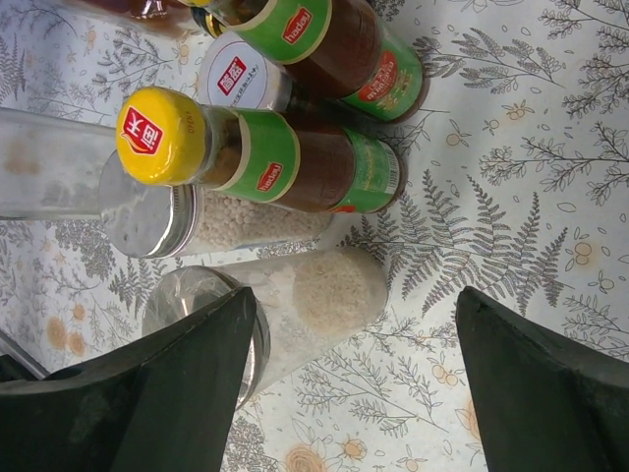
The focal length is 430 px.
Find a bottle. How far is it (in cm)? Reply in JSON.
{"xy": [289, 161], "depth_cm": 18.8}
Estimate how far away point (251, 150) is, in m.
0.17
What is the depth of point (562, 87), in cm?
25.4
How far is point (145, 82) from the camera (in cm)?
41.0
